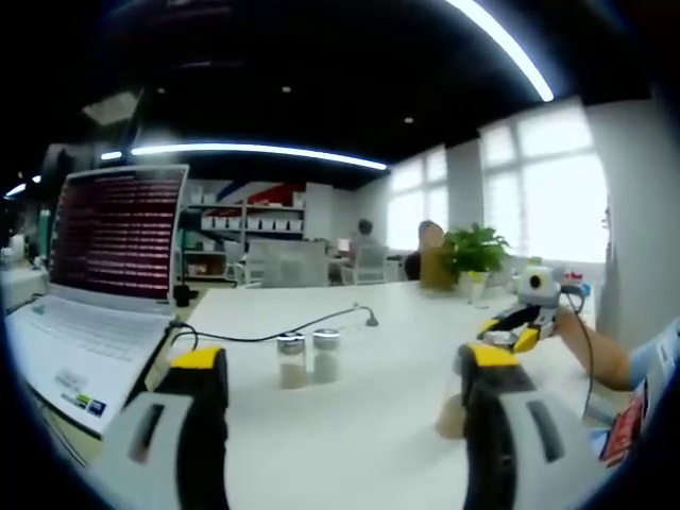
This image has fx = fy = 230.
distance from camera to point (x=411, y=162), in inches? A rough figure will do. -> Approximately 149 in.
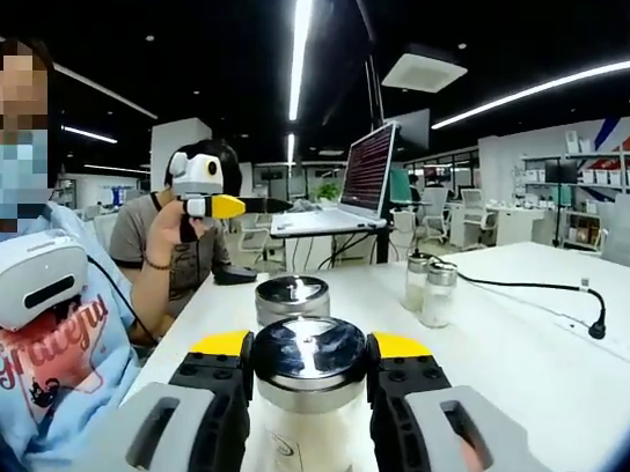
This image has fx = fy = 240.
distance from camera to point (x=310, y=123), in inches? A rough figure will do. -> Approximately 186 in.
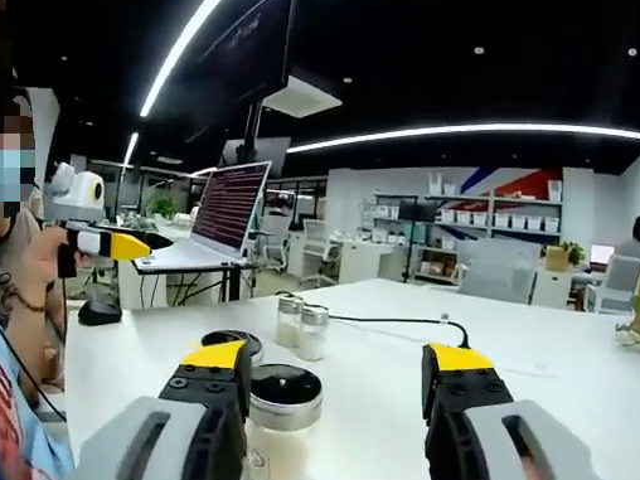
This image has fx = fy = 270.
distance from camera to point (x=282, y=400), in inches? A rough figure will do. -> Approximately 5 in.
